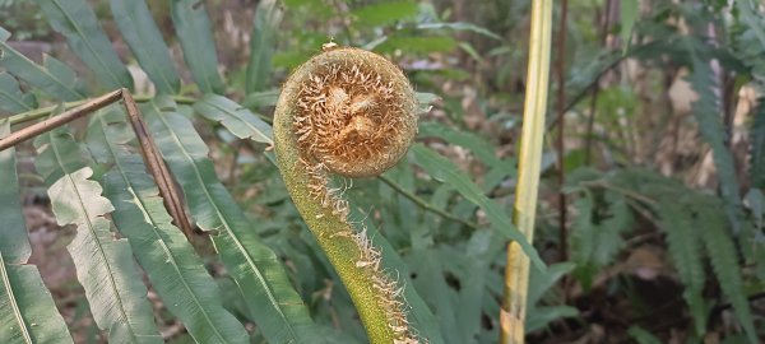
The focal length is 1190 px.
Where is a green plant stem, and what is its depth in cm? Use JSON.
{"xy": [77, 103], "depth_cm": 44.5}
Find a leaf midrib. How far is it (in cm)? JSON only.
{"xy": [223, 219], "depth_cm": 39.4}
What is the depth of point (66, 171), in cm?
39.7
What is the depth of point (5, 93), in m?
0.435
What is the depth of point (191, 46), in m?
0.478
